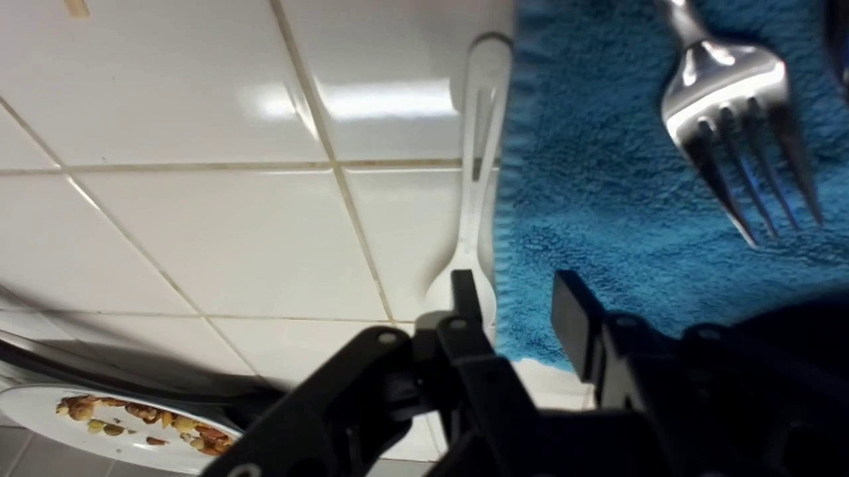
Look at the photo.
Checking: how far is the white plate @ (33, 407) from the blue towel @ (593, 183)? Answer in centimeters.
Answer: ~43cm
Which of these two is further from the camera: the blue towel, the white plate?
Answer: the white plate
